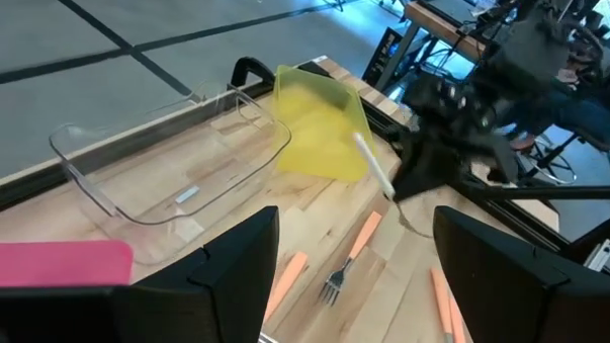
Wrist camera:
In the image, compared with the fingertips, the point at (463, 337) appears lower.
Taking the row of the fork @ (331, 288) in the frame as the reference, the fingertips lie above it.
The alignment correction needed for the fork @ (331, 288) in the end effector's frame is 0.5 cm to the left and 26.3 cm down.
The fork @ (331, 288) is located 37.8 cm from the end effector's fingertips.
